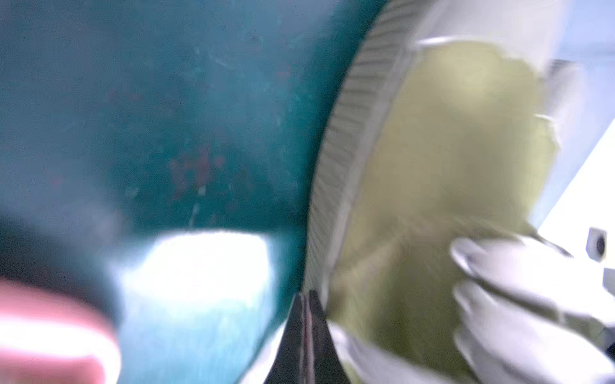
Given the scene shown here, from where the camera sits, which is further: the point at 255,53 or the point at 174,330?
the point at 174,330

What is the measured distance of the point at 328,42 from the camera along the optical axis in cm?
8.3

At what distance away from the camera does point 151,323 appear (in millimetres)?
93

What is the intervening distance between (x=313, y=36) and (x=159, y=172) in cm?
7.0

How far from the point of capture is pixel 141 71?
2.36 inches

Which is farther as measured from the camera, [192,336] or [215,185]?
[192,336]

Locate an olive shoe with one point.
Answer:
(432,166)

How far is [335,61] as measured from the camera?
3.42 inches

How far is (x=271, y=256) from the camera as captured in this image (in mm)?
113

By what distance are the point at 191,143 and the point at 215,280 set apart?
2.44 inches

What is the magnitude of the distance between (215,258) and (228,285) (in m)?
0.02

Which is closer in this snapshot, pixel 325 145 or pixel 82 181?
pixel 82 181

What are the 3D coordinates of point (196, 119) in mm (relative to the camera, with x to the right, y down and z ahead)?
(-36, -21, 71)

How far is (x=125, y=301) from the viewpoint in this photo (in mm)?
84

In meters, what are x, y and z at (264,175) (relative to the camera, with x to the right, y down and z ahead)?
(-0.017, -0.005, 0.092)

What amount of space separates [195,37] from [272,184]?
0.06 meters

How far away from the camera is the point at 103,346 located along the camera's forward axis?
0.242 ft

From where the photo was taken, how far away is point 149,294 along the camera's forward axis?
0.09 metres
